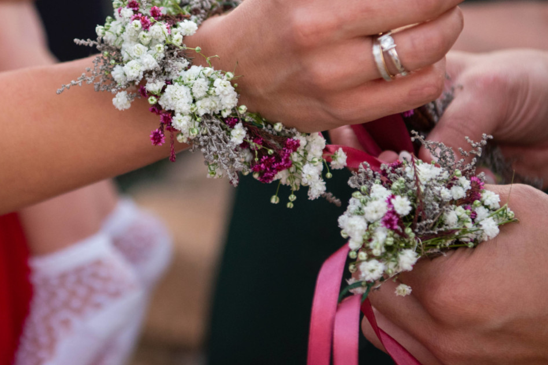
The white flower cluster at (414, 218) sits 32.4 centimeters from the camera.
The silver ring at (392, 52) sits 31.2 centimeters from the camera.
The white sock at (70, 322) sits 54.0 centimeters from the camera.
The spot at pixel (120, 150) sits 35.6 centimeters from the camera.
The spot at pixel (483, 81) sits 39.2 centimeters from the camera.
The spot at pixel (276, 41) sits 31.7 centimeters from the camera.
